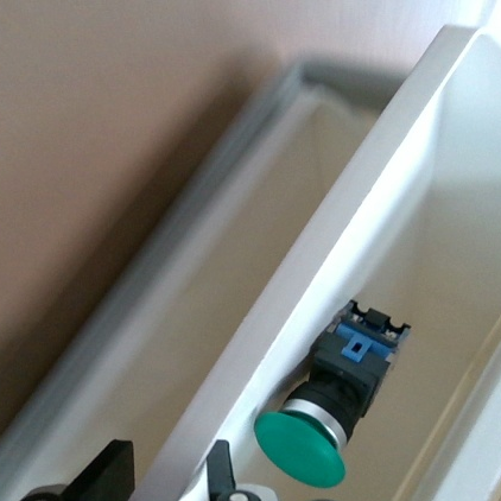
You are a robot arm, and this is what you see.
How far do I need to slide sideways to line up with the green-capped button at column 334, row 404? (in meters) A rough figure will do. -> 0.06 m to the right
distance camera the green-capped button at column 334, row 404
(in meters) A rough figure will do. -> approximately 0.17 m
